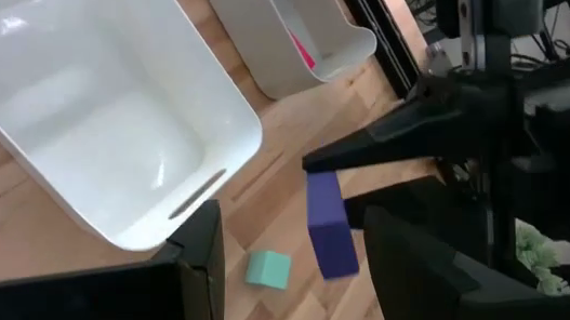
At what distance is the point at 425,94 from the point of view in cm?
20.2

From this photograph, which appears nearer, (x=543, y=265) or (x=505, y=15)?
(x=505, y=15)

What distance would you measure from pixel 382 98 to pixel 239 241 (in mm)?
336

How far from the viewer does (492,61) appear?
17.8 centimetres

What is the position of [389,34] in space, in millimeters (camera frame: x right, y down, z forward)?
(174, -208, 576)

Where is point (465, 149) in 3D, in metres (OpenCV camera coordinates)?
(0.092, -0.005, 0.177)

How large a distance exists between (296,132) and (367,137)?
0.739 feet

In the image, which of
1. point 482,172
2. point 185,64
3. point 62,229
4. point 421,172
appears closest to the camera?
point 482,172

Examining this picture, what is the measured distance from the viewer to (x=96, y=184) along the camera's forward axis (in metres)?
0.27

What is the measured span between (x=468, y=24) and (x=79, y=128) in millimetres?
274

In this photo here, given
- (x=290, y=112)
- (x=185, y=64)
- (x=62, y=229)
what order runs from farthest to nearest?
1. (x=290, y=112)
2. (x=185, y=64)
3. (x=62, y=229)

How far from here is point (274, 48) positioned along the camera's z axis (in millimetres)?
345

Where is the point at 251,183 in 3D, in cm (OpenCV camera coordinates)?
(-3.5, 2.4, 36.5)

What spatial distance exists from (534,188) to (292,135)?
0.28m

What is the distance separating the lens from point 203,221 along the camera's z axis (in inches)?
3.32

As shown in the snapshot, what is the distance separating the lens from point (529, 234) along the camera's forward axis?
494 millimetres

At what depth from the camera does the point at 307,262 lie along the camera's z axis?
39.1 cm

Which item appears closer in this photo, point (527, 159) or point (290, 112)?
point (527, 159)

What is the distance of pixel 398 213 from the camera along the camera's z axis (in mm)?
203

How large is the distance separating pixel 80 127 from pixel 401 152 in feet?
0.78

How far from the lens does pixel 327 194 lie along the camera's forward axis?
0.622 ft

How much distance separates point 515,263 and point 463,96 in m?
0.10

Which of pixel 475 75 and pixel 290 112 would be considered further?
pixel 290 112
